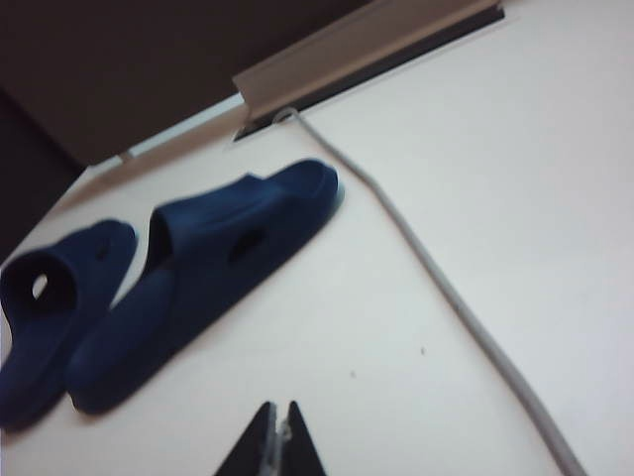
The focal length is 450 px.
(1) What's the distance from my viewpoint to the spot at pixel <472, 170>, in cm? Just the number.
Solution: 32.5
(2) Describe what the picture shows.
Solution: A pair of dark blue slippers lies on a white surface beside a long pale cable, with dark gripper tips visible at the bottom edge.
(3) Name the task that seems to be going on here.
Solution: Possibly approaching slippers to pick up
(4) Between the spot at pixel <502, 53> and the long slipper seen at <209, 288>, what's the distance, in cm? Just the number.
Solution: 33.4
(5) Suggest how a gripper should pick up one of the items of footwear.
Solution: Pinch it by the top strap
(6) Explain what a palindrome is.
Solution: A palindrome is a word or phrase that reads the same forwards and backwards.
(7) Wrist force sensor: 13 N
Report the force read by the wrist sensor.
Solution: The wrist force sensor reads 13 N.
